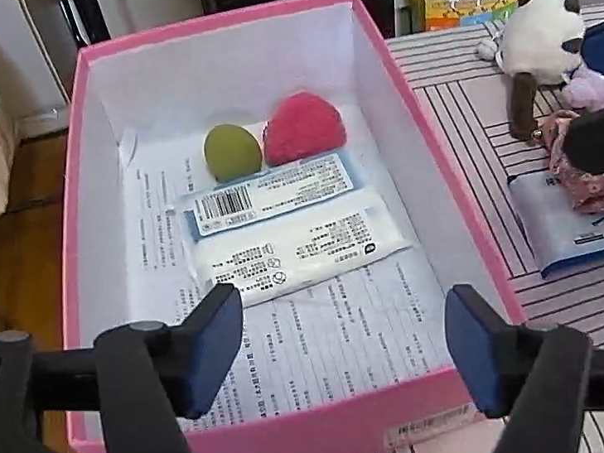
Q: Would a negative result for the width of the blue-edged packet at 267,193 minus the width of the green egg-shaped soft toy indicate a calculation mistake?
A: Yes
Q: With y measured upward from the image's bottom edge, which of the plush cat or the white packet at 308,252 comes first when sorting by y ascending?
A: The white packet
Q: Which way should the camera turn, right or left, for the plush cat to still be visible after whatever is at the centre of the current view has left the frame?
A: Right
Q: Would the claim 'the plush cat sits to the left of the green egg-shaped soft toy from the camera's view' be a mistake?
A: Yes
